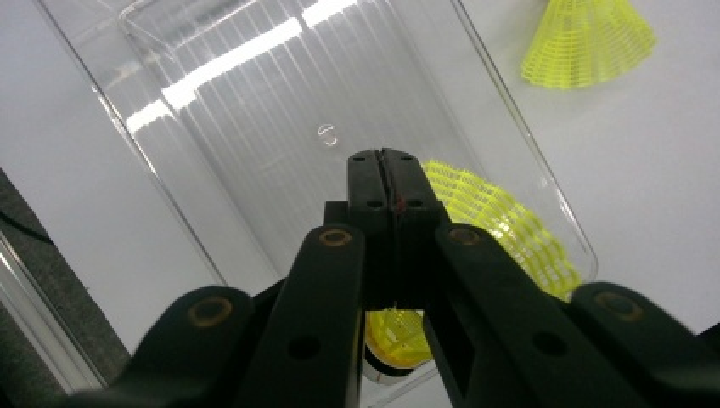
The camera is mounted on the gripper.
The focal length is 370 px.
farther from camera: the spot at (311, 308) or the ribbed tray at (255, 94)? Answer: ribbed tray at (255, 94)
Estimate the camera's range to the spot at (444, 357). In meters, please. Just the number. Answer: 0.078
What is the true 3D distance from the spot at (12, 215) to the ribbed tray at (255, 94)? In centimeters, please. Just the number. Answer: 117.8
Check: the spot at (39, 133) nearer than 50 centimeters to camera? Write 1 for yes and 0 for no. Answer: 1
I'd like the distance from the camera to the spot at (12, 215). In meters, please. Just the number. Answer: 1.001
